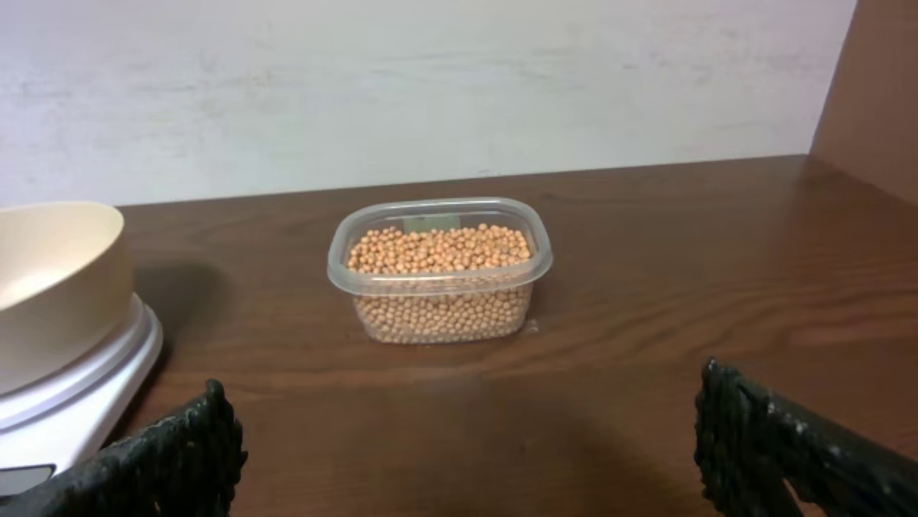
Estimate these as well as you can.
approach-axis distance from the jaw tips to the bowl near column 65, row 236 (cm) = 25.3
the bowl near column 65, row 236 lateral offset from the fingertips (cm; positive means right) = -30.0
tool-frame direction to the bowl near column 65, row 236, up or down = down
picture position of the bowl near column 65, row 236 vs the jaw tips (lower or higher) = higher
